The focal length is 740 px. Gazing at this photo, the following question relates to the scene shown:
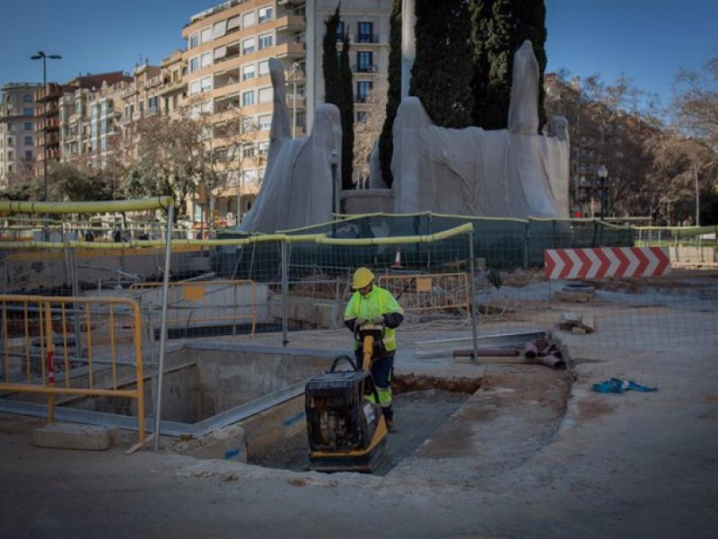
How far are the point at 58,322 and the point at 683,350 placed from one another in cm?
903

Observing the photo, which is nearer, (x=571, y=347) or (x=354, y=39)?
(x=571, y=347)

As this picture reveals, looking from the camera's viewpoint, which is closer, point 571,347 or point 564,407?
point 564,407

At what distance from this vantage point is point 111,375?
9789 mm

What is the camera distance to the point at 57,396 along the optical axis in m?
8.44

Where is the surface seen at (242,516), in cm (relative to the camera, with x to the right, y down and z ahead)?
(-72, 152, 459)

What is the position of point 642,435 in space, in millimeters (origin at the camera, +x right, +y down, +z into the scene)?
(2409, 1409, 6316)

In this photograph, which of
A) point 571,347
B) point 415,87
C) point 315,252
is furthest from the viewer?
point 415,87

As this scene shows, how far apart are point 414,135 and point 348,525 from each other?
23.3 meters

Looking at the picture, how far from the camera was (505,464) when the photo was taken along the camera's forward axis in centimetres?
607

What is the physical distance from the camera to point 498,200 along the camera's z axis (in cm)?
2777

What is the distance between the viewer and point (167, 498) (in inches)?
195

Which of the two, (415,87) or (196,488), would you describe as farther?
(415,87)

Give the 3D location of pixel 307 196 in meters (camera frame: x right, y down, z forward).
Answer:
(-2.00, -2.84, 28.81)

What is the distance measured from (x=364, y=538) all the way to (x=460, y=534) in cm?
55

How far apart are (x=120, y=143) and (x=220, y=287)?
52858 millimetres

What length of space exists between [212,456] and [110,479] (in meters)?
1.10

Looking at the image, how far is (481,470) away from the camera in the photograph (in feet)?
19.7

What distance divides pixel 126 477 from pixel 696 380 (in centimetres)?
633

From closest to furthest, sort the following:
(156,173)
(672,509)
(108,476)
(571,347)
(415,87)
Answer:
(672,509) < (108,476) < (571,347) < (415,87) < (156,173)

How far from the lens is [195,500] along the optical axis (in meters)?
4.89

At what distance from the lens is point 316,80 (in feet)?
224

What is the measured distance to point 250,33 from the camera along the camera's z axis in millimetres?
74312
